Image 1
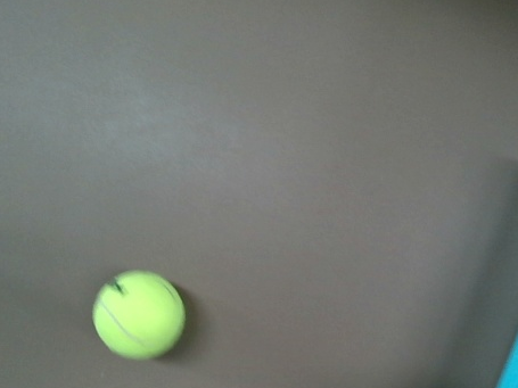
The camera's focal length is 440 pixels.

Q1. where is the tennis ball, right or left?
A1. left

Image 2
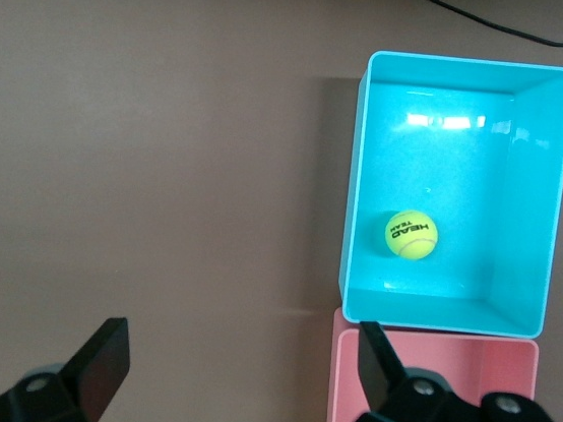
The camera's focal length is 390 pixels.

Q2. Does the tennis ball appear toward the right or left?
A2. right

